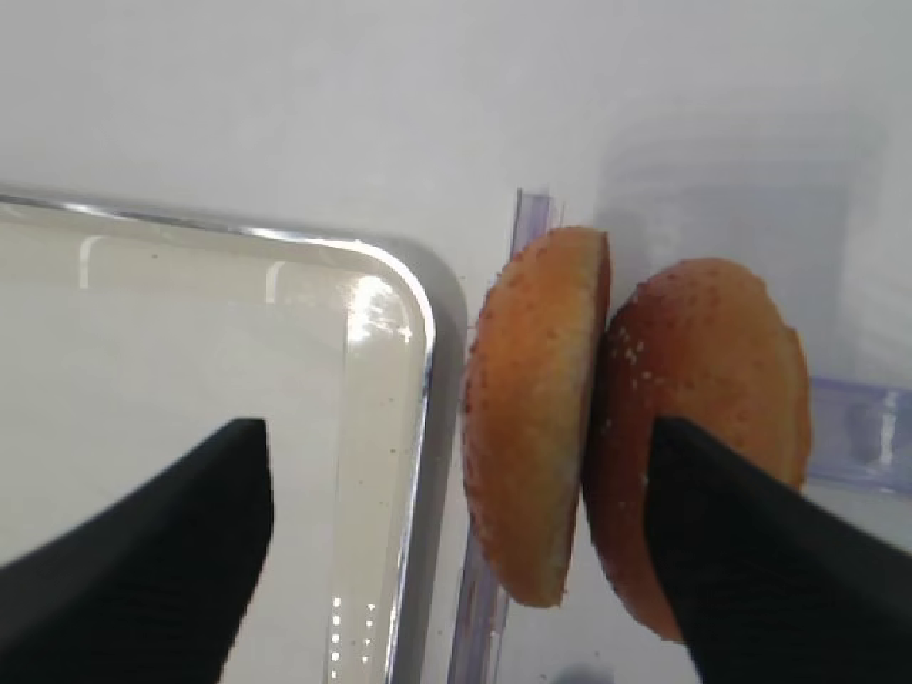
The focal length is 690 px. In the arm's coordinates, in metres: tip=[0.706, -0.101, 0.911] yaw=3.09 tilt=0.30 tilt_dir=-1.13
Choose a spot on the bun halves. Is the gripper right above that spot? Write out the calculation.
Bun halves: pixel (627, 426)
Going straight down, the gripper lands at: (469, 435)
Gap right in the image ~ 0.033 m
Gap up in the image ~ -0.002 m
Image right, in the arm's axes = (cos(yaw), sin(yaw)) = (cos(3.09), sin(3.09)) = (-0.999, 0.052)
Image up, in the arm's axes = (-sin(yaw), cos(yaw)) = (-0.052, -0.999)
Move = gap right * image right + gap up * image up = 0.033 * (-0.999, 0.052) + (-0.002) * (-0.052, -0.999) = (-0.033, 0.004) m
Target = tip + move = (0.706, -0.101) + (-0.033, 0.004) = (0.673, -0.097) m
Distance to move = sqrt((-0.033)**2 + 0.004**2) = 0.033 m
Lined up (within 0.02 m)? 0.033 >= 0.02, so no
